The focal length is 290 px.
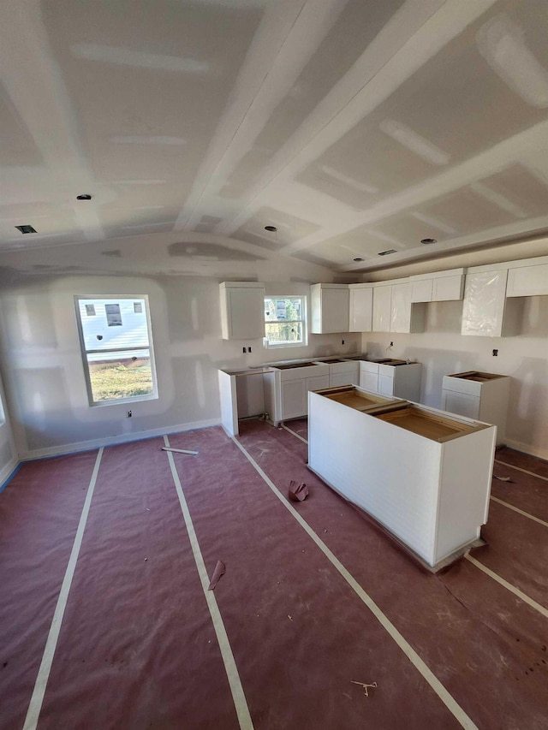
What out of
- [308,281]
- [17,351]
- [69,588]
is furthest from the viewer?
[308,281]

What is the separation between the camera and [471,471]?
2115 millimetres

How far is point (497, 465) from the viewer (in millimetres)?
3490

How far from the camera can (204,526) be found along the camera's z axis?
8.63 ft

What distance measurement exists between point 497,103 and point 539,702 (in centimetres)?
308

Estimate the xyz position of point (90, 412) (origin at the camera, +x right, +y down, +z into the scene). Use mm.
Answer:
(-2640, 677, 4211)

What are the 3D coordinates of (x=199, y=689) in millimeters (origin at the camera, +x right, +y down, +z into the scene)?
(-376, 1629, 1471)

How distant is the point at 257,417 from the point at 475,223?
411 centimetres

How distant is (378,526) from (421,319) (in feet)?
11.7

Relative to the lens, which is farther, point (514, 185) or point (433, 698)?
point (514, 185)

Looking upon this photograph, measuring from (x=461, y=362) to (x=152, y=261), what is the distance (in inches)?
191

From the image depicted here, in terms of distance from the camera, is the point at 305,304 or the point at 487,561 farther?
the point at 305,304

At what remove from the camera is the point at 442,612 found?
1.80 metres

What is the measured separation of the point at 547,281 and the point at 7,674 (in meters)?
5.33

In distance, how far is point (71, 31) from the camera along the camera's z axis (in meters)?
1.12

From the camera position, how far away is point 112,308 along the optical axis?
4246mm

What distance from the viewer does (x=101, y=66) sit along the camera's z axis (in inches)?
51.4

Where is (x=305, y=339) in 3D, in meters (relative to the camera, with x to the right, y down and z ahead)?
(0.61, -0.50, 5.71)

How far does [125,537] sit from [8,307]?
127 inches

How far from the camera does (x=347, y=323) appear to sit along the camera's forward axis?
224 inches

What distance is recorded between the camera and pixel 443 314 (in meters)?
4.61

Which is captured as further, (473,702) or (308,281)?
(308,281)

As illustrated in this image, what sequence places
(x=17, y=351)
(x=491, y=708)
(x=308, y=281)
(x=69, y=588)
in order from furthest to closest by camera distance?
1. (x=308, y=281)
2. (x=17, y=351)
3. (x=69, y=588)
4. (x=491, y=708)
